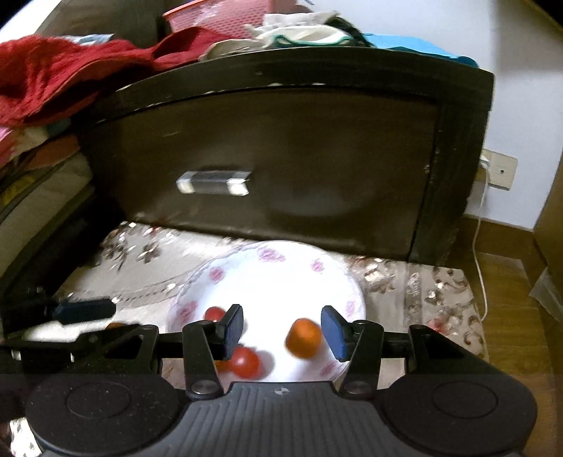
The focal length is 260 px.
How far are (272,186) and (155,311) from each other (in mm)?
195

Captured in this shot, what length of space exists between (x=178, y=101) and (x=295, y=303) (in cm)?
24.4

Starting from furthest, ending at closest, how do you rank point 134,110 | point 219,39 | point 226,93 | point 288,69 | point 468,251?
point 468,251 > point 219,39 > point 134,110 > point 226,93 > point 288,69

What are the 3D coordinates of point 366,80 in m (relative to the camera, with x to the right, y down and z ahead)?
(0.065, -0.131, 0.167)

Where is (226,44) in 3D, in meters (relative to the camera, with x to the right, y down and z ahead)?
(-0.063, -0.222, 0.215)

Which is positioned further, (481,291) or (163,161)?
(481,291)

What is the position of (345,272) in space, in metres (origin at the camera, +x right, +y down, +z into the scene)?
(0.058, 0.023, 0.240)

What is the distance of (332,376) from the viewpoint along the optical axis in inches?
6.54

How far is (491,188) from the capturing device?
0.503 metres

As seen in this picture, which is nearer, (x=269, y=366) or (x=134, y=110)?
(x=269, y=366)

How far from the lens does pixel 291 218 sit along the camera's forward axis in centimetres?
29.2

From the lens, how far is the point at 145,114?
0.809ft

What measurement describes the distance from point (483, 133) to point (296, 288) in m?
0.233

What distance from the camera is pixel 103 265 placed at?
33.4 centimetres

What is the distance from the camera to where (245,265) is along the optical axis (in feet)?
0.930

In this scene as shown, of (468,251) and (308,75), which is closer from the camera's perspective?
(308,75)

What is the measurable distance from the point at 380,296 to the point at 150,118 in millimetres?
325

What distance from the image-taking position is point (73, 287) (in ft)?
0.991

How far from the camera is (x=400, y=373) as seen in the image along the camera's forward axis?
0.189 metres

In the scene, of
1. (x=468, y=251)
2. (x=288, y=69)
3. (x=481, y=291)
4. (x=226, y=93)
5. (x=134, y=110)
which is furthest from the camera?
(x=468, y=251)

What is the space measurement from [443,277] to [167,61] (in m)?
0.455

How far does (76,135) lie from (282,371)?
0.462m

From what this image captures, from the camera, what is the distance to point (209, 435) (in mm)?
40
